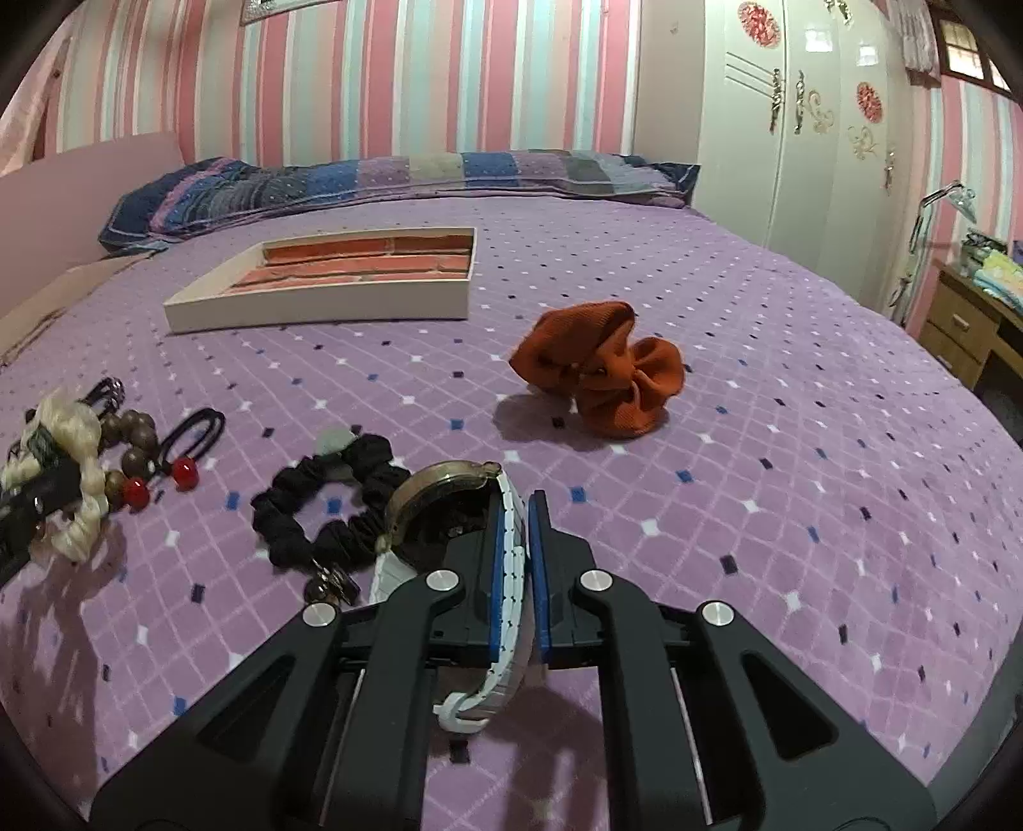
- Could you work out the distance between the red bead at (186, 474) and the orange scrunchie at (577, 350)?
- 198 millimeters
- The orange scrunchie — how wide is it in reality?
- 48 millimeters
